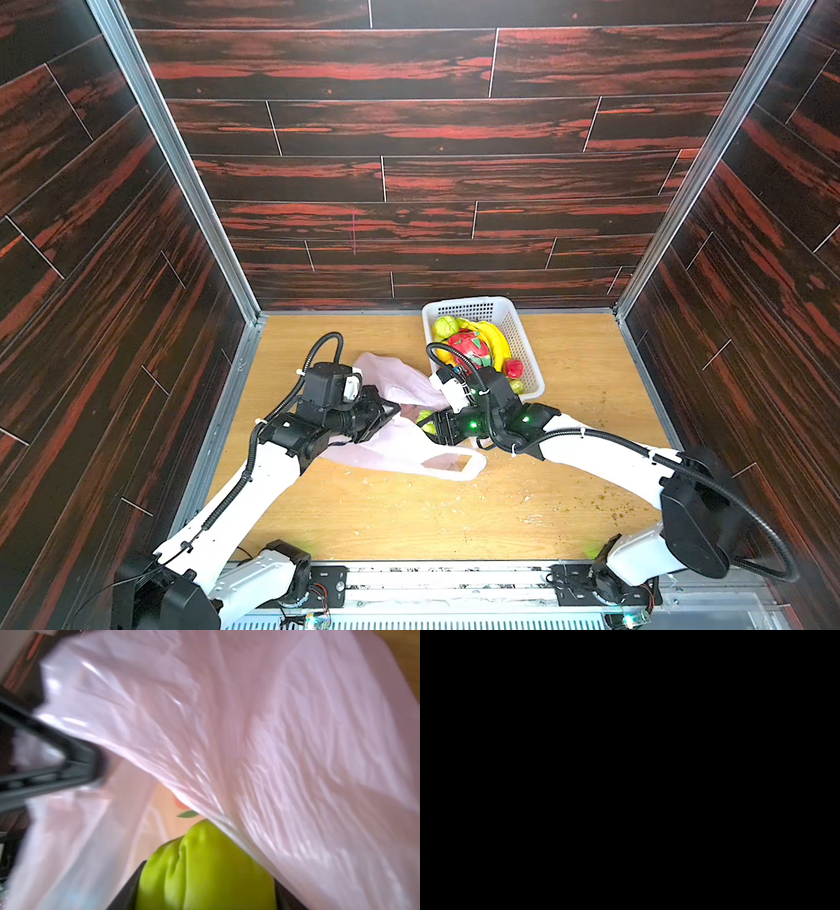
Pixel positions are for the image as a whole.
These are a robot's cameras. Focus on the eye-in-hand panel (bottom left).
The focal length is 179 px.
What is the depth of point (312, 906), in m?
0.116
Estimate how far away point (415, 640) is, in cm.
20.0
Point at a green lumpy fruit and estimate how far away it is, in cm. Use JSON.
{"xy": [206, 885], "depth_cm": 6.4}
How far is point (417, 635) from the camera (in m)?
0.201
